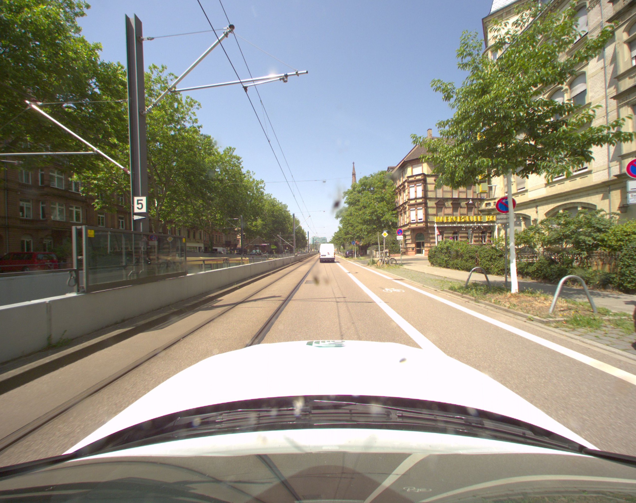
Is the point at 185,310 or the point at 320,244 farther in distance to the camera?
the point at 320,244

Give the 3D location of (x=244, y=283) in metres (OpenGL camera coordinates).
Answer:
(-3.59, -1.53, -10.98)

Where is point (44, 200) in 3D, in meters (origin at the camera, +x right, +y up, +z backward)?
(-31.16, 5.52, -26.69)

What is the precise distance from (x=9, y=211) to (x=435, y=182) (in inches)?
1551

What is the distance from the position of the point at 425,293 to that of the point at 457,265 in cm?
857

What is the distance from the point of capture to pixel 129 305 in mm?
5147

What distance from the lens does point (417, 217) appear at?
37.8m

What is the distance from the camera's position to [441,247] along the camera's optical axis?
17306mm

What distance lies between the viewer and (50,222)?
87.9 feet

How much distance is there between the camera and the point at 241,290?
31.9 feet

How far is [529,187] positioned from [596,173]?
407cm

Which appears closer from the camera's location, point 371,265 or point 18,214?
point 371,265

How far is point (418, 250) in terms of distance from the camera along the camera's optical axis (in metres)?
44.9

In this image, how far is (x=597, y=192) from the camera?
12.5 meters

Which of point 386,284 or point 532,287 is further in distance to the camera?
point 386,284

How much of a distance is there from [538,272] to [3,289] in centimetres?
2076

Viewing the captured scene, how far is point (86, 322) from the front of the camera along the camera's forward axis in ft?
13.8

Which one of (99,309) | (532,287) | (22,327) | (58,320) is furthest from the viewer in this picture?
(532,287)

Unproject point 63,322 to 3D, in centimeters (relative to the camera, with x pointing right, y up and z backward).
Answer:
(-419, -115, -385)

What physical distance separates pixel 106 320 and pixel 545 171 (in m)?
9.88

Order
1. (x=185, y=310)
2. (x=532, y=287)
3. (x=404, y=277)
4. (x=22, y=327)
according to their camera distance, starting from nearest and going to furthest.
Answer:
(x=22, y=327) < (x=185, y=310) < (x=532, y=287) < (x=404, y=277)

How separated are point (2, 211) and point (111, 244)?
879 cm

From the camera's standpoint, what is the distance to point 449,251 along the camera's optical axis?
1649cm
